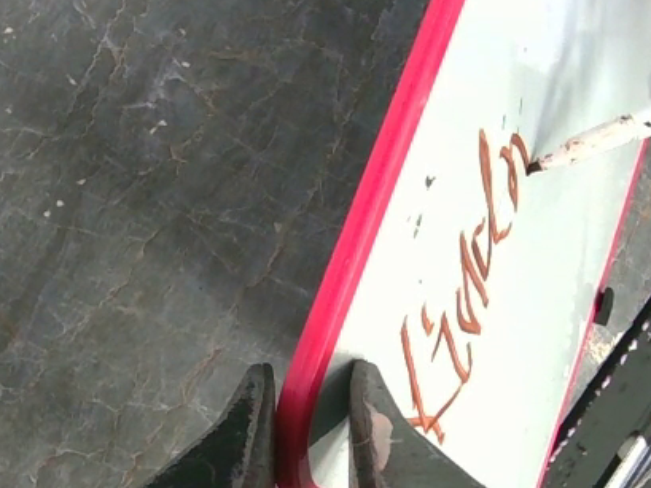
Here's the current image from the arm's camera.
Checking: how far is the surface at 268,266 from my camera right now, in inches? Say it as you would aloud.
fourteen inches
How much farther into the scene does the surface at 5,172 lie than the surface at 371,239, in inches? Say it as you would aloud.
six inches
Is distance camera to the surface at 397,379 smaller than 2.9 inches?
no
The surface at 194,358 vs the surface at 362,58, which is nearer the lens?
the surface at 194,358
